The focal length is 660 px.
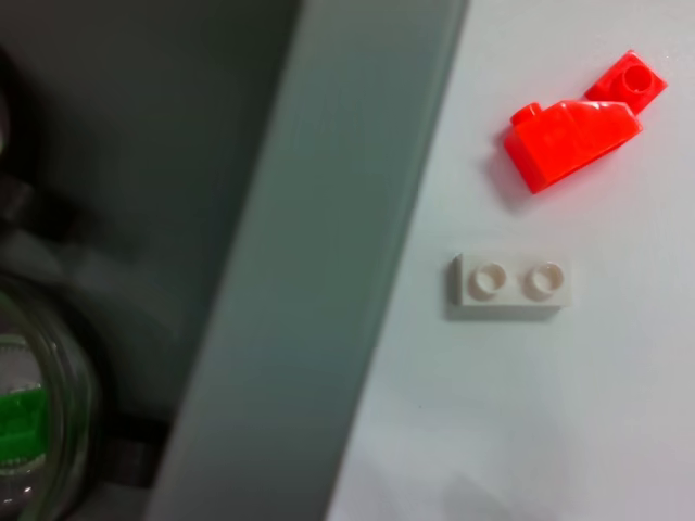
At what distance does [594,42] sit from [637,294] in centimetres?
7.9

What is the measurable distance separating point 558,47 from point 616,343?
93 mm

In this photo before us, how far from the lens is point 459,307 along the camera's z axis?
200 millimetres

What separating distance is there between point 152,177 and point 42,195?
0.137 feet

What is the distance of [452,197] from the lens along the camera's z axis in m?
0.204

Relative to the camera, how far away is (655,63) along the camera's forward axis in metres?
0.207

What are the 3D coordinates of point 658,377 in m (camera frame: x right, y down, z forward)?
(0.093, 0.033, 0.196)

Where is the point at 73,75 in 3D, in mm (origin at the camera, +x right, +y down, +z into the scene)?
(-82, -59, 206)

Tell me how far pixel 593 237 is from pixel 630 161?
0.086 feet

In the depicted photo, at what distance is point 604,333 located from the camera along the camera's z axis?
0.198m

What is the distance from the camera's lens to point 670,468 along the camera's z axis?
193mm

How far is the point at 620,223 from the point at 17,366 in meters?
0.184

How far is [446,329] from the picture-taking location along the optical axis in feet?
0.654

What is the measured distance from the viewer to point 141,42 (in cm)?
20.7

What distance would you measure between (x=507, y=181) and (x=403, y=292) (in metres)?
0.047

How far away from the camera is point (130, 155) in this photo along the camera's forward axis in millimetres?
203

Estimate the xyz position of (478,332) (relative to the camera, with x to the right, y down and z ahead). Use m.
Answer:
(0.041, 0.020, 0.199)

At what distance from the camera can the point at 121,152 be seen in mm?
203
